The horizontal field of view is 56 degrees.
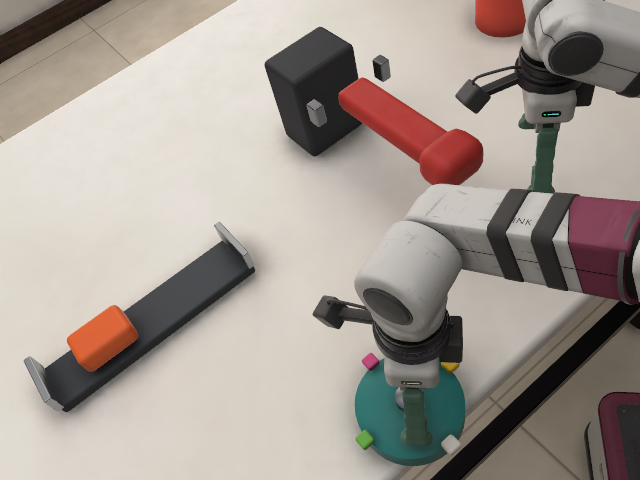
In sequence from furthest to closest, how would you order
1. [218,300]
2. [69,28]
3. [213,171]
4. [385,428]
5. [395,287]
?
[69,28], [213,171], [218,300], [385,428], [395,287]

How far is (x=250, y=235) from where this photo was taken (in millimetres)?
873

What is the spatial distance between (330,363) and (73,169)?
59.4cm

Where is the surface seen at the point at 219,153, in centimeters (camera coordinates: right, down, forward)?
(-16.5, -14.2, 98.7)

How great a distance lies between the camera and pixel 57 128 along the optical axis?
3.638 ft

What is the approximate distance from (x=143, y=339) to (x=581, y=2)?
24.39 inches

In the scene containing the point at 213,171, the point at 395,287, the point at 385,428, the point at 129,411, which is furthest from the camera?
the point at 213,171

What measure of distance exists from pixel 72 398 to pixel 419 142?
531 mm

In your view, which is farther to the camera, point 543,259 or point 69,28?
point 69,28

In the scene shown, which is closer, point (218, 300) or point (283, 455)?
point (283, 455)

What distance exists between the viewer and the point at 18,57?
2.764 meters

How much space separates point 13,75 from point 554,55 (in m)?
2.736

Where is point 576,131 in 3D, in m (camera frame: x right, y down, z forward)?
(0.371, -0.157, 0.873)

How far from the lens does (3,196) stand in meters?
1.026

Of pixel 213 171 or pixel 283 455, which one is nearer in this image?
pixel 283 455

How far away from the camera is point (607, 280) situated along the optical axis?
399 mm

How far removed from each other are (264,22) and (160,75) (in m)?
0.229

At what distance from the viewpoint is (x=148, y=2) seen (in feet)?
9.298

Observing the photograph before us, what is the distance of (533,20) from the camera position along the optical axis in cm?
54.7

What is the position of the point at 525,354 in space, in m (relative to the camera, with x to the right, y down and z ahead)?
(0.237, 0.132, 0.697)

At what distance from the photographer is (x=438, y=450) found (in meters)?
0.623

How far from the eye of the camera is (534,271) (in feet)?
1.437

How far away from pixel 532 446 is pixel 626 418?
28.3cm
